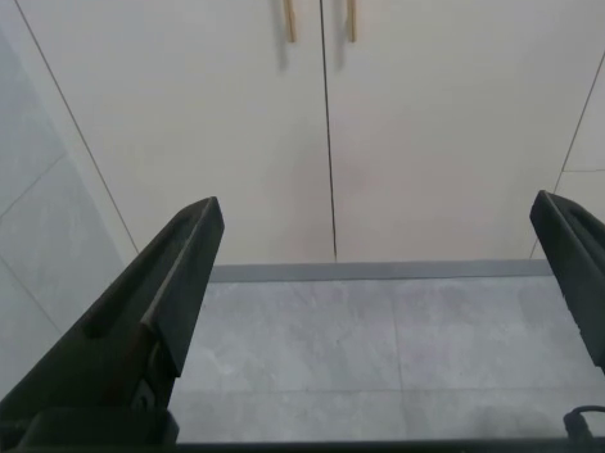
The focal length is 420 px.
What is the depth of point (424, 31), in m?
0.604
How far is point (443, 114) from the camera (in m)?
0.693
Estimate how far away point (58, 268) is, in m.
0.682
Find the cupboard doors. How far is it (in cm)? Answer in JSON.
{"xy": [454, 119], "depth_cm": 70.1}
